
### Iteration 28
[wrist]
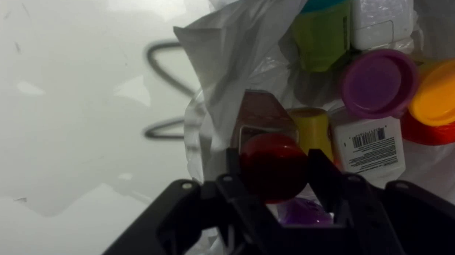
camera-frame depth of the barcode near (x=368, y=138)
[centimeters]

about 23.2cm


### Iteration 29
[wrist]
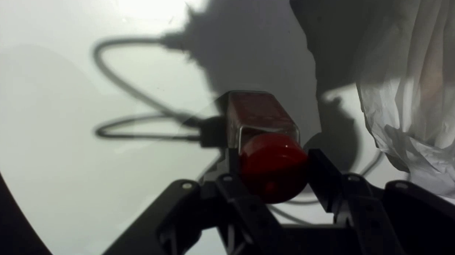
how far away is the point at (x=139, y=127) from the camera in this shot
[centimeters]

about 25.8cm

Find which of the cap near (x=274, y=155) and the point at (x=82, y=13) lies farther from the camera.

the point at (x=82, y=13)

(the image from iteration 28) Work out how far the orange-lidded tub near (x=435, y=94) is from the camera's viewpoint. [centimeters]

about 19.5cm

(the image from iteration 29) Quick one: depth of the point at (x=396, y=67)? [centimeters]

about 23.5cm

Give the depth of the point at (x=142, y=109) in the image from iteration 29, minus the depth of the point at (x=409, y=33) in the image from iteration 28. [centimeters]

4.8cm

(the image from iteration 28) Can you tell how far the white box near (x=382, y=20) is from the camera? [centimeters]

about 19.8cm

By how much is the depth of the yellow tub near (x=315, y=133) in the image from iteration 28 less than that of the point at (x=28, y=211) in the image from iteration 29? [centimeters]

5.9cm

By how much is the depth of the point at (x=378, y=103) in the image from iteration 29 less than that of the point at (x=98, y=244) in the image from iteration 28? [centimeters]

9.1cm

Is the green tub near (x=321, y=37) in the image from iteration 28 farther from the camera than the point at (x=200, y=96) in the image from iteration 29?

no

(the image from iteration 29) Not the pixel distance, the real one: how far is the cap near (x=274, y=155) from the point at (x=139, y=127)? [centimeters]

about 15.2cm

